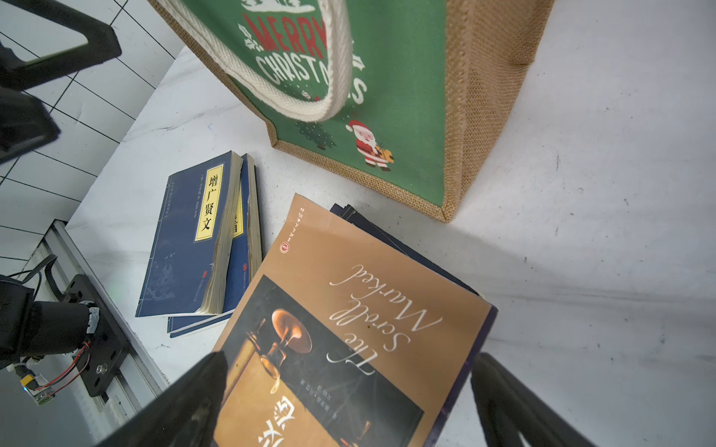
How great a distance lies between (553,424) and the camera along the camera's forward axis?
0.06m

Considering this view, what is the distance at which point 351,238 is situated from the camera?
0.17 meters

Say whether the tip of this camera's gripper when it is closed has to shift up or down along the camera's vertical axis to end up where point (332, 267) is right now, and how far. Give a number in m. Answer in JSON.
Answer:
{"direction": "up", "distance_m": 0.022}

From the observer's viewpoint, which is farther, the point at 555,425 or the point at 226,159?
the point at 226,159

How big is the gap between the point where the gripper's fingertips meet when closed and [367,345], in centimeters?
6.0

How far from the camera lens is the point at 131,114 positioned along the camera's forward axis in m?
0.56

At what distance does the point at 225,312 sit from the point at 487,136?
306mm

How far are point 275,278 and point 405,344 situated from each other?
102 millimetres

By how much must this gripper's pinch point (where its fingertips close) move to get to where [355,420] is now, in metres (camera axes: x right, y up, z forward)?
(0.004, -0.054, 0.046)

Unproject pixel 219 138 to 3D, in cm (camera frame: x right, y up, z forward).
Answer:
(-20.7, 12.7, 40.3)

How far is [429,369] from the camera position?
136 mm

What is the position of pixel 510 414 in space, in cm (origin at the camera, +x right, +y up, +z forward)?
(4.9, -5.3, 7.4)

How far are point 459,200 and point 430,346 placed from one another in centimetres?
12.5

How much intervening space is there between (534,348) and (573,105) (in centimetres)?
20.0

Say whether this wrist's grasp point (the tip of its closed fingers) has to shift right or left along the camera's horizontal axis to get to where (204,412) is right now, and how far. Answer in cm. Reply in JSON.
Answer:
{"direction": "left", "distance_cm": 4.7}

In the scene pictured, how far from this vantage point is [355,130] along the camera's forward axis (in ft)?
0.73

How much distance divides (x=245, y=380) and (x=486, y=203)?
0.23m

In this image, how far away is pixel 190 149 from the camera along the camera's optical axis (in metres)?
0.42

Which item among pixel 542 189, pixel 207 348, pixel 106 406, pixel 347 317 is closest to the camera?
pixel 347 317

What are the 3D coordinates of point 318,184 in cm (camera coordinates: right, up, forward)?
(-3.5, 4.4, 30.2)

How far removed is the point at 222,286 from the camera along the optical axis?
0.903 feet

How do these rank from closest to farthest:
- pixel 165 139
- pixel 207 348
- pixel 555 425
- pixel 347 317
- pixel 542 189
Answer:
pixel 555 425
pixel 347 317
pixel 542 189
pixel 207 348
pixel 165 139

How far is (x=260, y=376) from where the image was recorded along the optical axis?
0.559 ft

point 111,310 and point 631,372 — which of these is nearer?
point 631,372

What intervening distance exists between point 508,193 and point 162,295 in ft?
1.25

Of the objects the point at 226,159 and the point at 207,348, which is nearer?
the point at 207,348

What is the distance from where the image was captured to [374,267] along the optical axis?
0.16 metres
